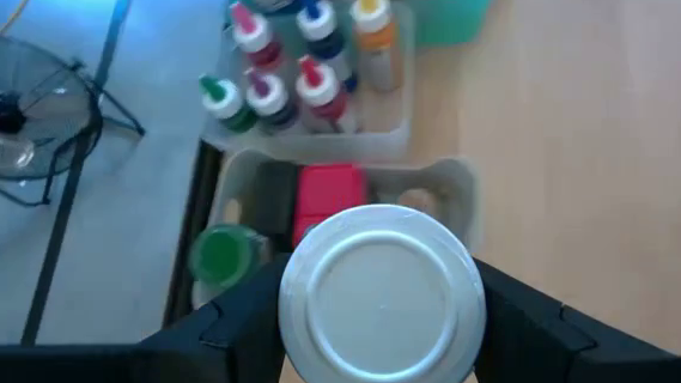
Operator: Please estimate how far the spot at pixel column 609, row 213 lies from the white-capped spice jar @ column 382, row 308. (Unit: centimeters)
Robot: 30.2 centimeters.
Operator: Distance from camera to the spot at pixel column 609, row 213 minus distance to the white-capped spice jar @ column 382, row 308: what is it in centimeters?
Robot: 22.3 centimeters.
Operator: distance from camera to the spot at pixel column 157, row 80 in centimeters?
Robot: 167.0 centimeters.
